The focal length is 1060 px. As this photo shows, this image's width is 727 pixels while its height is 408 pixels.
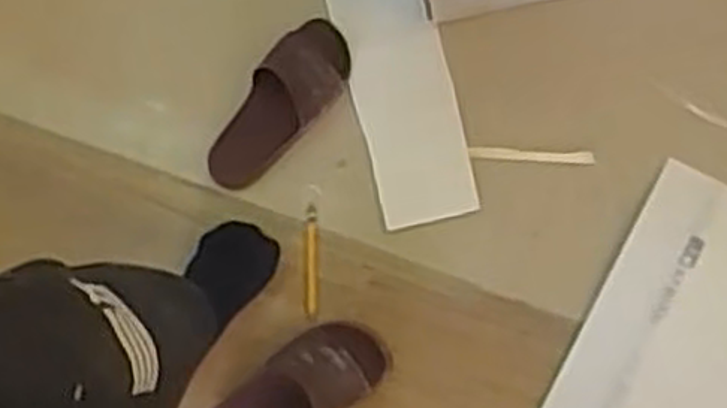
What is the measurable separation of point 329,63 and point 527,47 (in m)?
0.246

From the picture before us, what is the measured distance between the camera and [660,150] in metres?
1.259

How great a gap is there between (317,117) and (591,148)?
33.7 cm

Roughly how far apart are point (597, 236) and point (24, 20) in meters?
0.833

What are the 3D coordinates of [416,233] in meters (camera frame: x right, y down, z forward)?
(0.065, 0.036, 1.288)

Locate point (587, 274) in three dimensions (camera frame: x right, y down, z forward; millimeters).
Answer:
(264, 83, 1240)

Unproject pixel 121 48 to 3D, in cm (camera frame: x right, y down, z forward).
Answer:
(-32.5, -21.0, 145.7)

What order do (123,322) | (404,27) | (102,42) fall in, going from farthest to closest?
(102,42) → (404,27) → (123,322)

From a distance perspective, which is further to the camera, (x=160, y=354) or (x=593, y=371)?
(x=593, y=371)

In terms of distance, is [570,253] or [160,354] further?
[570,253]

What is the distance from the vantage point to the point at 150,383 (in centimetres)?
74.3

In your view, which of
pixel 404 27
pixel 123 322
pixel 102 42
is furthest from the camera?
pixel 102 42

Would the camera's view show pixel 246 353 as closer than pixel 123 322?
No

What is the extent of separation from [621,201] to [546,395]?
250 mm

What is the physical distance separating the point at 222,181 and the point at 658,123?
538 mm

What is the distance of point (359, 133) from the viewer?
1.313 metres

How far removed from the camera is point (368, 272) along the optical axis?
4.222 ft

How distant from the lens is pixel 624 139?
1274 millimetres

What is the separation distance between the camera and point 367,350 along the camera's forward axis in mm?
1247

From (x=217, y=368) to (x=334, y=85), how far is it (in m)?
0.369

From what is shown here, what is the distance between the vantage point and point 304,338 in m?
1.260

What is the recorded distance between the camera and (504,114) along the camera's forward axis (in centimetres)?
129.9

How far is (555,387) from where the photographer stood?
3.989 ft
